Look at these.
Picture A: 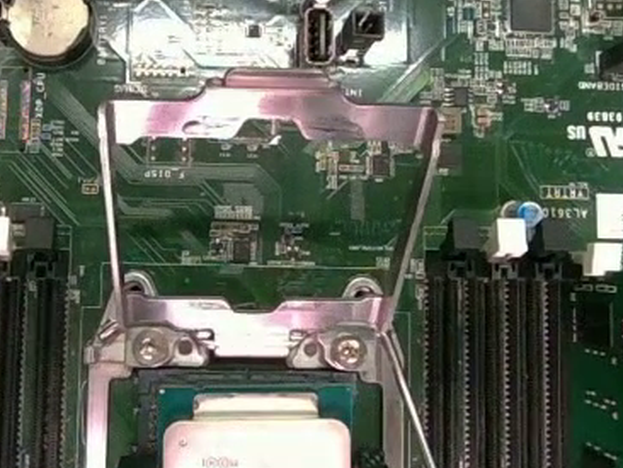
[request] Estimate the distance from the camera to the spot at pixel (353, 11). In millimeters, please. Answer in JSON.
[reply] {"result_mm": 162}
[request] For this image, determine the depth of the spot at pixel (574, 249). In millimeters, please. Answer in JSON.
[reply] {"result_mm": 160}
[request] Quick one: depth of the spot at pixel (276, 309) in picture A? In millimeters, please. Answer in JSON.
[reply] {"result_mm": 160}
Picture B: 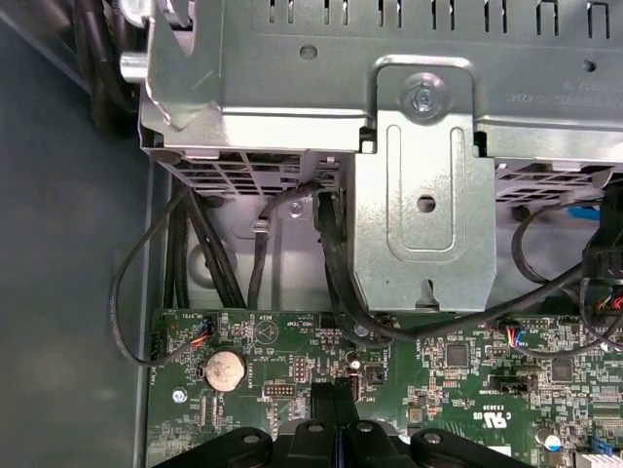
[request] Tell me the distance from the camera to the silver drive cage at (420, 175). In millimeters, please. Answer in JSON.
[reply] {"result_mm": 130}
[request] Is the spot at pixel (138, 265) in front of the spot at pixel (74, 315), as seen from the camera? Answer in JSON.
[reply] {"result": false}
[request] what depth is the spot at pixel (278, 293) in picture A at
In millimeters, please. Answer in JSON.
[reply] {"result_mm": 166}
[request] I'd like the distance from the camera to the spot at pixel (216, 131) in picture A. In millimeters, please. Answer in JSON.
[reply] {"result_mm": 165}
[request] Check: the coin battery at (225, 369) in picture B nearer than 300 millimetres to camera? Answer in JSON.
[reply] {"result": true}
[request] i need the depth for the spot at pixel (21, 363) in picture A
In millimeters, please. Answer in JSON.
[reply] {"result_mm": 153}
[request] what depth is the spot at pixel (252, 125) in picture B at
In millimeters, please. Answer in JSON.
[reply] {"result_mm": 132}
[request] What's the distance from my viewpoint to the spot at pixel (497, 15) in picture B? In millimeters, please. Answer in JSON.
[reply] {"result_mm": 135}
